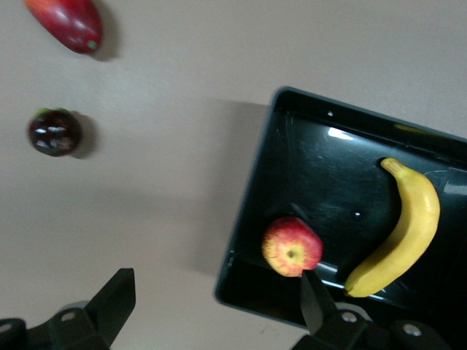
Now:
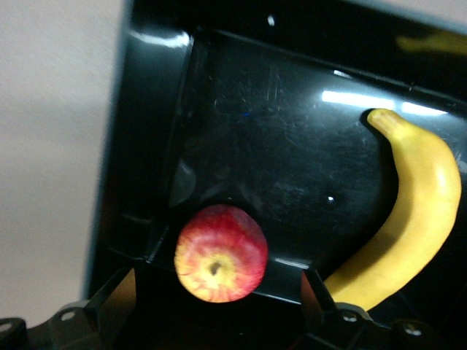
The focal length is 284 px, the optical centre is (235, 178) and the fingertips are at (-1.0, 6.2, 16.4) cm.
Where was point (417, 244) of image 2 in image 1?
[414, 242]
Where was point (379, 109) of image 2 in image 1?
[388, 158]
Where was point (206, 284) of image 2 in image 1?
[286, 263]
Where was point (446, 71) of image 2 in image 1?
[426, 139]
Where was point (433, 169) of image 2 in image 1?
[422, 196]
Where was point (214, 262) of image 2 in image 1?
[290, 250]
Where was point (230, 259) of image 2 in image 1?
[301, 248]
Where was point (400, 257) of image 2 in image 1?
[404, 251]
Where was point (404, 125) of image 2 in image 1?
[404, 168]
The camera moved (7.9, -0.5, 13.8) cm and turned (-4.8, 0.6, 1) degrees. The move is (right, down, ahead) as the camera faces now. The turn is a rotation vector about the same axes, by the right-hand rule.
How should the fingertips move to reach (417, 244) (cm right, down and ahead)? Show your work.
In image 1: (414, 242)
Lens distortion: small
Without the rotation = (414, 242) rotated by (4.8, -0.6, -1) degrees = (408, 214)
Parallax in y = 214 - 244 = -30 px
Pixels from centre = 214 - 178 = 36 px
Depth = (focal length * move down - pixels from centre * move ahead) / parallax = (284 * (-0.5) - 36 * 13.8) / (-30) = (-142 - 496.8) / (-30) = -638.8 / (-30) = 21.3 cm
Right of the camera ~ 13.8 cm
Down from the camera ~ 5.1 cm
Offset = (right, down, depth) - fingertips = (13.8, 5.1, 21.3) - (-1.0, 6.2, 16.4) = (14.8, -1.1, 4.9) cm
Between the fingers? no
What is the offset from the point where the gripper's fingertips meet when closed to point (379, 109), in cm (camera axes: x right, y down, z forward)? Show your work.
In image 1: (388, 158)
Lens distortion: small
Without the rotation = (388, 158) rotated by (4.8, -0.6, -1) degrees = (385, 131)
Parallax in y = 131 - 109 = 22 px
Pixels from centre = 131 - 178 = -47 px
Depth = (focal length * move down - pixels from centre * move ahead) / parallax = (284 * (-0.5) - (-47) * 13.8) / 22 = (-142 - (-648.6)) / 22 = 506.6 / 22 = 23.0 cm
Right of the camera ~ 11.8 cm
Down from the camera ~ -5.7 cm
Offset = (right, down, depth) - fingertips = (11.8, -5.7, 23.0) - (-1.0, 6.2, 16.4) = (12.8, -11.9, 6.6) cm
Between the fingers? no
